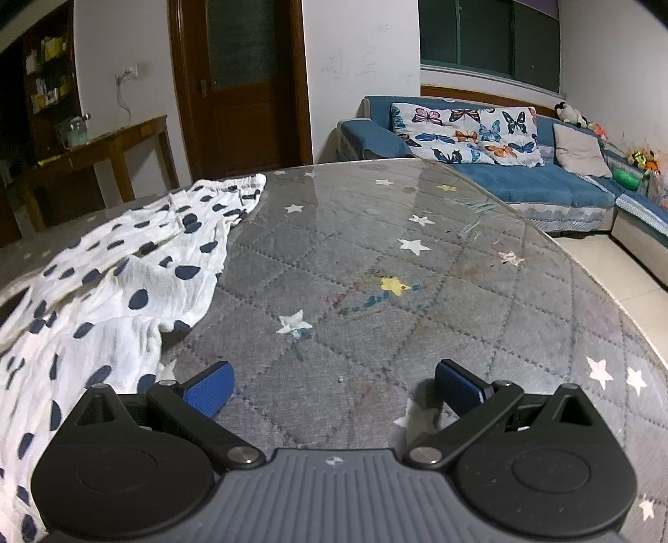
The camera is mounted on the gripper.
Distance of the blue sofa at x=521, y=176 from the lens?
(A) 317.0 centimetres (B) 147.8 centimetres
B
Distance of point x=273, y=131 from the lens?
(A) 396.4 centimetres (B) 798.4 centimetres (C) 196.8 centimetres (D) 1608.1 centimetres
C
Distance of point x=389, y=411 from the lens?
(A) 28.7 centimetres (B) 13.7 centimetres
B
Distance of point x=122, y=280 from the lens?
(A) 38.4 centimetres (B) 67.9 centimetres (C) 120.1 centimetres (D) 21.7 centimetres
D
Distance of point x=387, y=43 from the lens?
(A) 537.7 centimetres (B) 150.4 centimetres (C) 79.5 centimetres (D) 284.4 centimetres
B
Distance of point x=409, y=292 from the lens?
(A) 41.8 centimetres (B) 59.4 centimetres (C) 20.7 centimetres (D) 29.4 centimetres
C
